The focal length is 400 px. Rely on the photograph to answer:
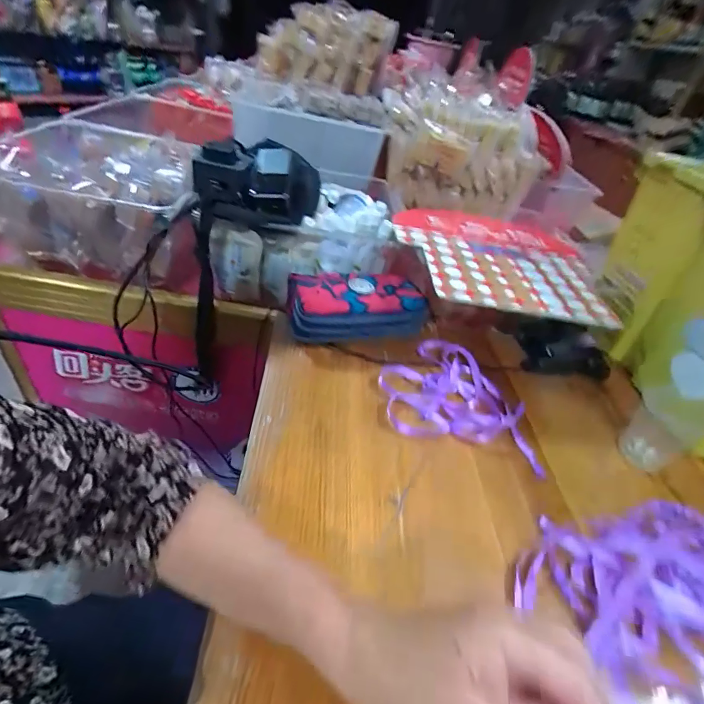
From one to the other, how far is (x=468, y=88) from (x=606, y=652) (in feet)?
3.866

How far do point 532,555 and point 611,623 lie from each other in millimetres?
62

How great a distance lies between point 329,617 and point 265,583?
0.139 feet

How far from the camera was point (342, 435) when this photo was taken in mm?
391

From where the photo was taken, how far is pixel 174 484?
0.874 feet

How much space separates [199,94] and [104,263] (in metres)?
0.662

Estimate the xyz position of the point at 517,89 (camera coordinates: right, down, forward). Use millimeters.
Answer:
(421, -666, 1023)

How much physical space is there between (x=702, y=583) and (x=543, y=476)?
0.443ft

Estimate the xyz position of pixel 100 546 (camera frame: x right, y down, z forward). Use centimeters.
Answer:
(-16.5, 12.8, 26.3)

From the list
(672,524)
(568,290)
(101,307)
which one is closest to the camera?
(672,524)

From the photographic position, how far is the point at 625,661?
0.281m

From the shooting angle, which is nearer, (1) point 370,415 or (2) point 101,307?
(1) point 370,415

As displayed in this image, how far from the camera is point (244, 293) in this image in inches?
24.66

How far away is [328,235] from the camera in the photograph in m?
0.558

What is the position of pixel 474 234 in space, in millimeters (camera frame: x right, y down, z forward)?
(190, -182, 629)

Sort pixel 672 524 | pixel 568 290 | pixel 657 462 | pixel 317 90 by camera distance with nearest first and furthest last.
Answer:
1. pixel 672 524
2. pixel 657 462
3. pixel 568 290
4. pixel 317 90

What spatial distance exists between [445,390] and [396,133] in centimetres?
56.5

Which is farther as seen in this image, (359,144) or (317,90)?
(317,90)

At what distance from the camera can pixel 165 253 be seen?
587 mm

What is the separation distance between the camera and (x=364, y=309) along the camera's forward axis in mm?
505

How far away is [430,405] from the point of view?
1.467ft

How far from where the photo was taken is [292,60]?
940 mm

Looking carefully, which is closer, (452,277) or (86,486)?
(86,486)
